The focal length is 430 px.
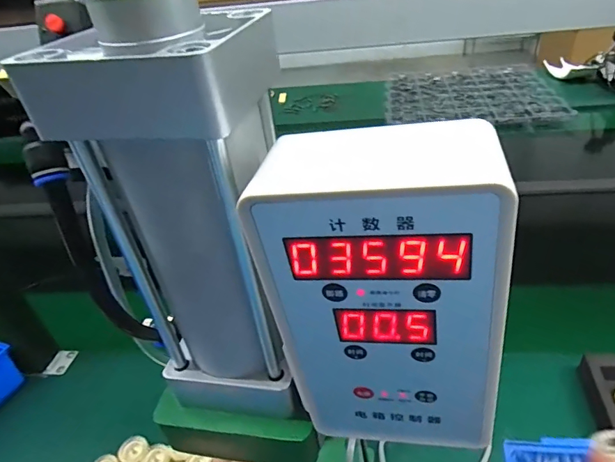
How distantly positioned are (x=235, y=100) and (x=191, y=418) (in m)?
0.187

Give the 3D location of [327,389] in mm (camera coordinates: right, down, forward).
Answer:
(10, 77, 210)

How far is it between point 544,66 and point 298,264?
5.174ft

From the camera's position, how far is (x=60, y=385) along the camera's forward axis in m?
0.630

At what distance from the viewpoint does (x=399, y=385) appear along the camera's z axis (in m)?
0.196

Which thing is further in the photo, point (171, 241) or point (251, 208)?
point (171, 241)

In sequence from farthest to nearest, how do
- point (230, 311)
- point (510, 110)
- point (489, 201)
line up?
point (510, 110)
point (230, 311)
point (489, 201)

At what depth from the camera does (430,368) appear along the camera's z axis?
184mm

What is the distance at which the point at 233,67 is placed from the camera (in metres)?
0.152

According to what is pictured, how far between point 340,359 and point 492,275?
78 millimetres

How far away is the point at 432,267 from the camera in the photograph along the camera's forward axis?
0.148m

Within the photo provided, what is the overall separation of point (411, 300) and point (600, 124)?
1.513 m

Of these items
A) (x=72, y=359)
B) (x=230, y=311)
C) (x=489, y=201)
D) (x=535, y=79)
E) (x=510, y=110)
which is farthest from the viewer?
(x=535, y=79)

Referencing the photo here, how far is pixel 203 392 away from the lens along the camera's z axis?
25.9cm

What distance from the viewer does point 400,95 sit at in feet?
4.446

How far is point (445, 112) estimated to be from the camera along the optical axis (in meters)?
1.250

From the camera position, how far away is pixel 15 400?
59.8 cm

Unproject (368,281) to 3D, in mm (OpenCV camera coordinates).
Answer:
(23, 19, 160)

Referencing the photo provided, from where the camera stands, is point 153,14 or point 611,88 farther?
point 611,88

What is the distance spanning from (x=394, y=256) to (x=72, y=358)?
0.653m

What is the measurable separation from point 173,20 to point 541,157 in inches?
62.47

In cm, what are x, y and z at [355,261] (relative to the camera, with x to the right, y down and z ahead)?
(1.7, 1.1, 15.5)

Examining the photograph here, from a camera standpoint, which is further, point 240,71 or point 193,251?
point 193,251
